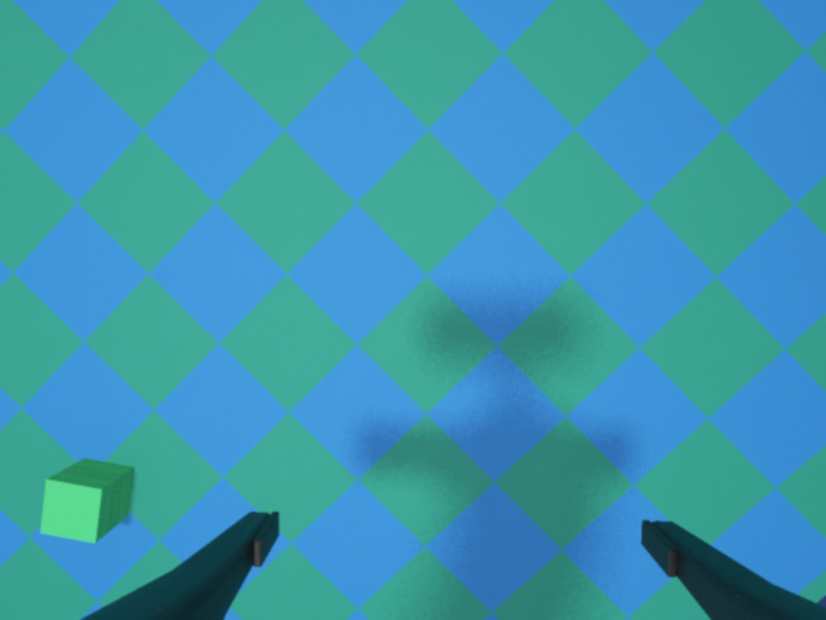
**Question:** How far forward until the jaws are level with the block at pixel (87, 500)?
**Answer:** 11.2 cm

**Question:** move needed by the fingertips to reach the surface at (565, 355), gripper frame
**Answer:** 6.4 cm to the right; 2.5 cm up; 13.5 cm forward

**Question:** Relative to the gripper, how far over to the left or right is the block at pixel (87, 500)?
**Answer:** 17.3 cm to the left

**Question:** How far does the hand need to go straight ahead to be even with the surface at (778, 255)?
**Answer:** 13.2 cm

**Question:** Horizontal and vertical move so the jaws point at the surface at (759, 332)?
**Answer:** 16.0 cm to the right; 3.7 cm up

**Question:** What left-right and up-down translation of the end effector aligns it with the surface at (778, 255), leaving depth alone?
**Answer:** 16.8 cm to the right; 7.6 cm up

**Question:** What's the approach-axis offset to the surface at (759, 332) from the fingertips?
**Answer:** 13.3 cm

